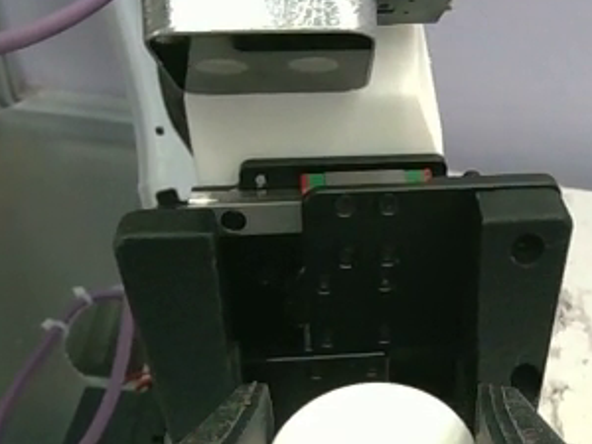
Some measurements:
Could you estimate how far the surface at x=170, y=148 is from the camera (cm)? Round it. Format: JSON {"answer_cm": 47}
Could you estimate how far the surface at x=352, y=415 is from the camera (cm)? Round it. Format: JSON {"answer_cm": 14}
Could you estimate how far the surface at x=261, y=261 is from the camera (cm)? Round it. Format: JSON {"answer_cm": 20}
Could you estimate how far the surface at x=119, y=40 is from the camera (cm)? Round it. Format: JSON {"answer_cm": 49}
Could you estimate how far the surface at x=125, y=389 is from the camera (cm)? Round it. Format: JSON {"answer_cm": 55}
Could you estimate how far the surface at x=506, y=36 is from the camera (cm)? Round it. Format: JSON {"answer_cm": 70}
